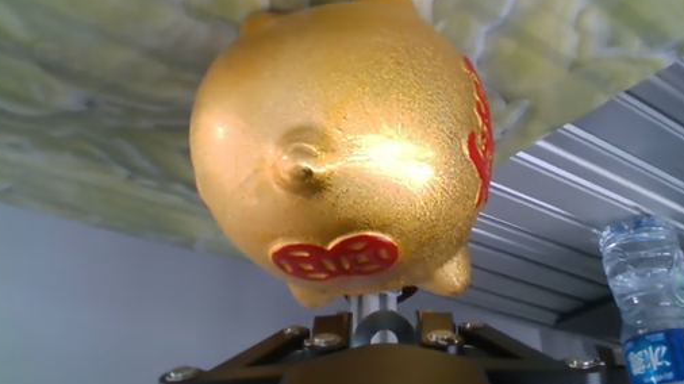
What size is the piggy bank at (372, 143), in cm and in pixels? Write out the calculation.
Physical size ≈ 12.4 cm
Edges: (192, 158), (492, 134)
Size in the image = √((492 − 192)² + (158 − 134)²) = 301 px
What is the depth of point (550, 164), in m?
0.42
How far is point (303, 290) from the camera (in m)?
0.28
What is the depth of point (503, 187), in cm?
44.2
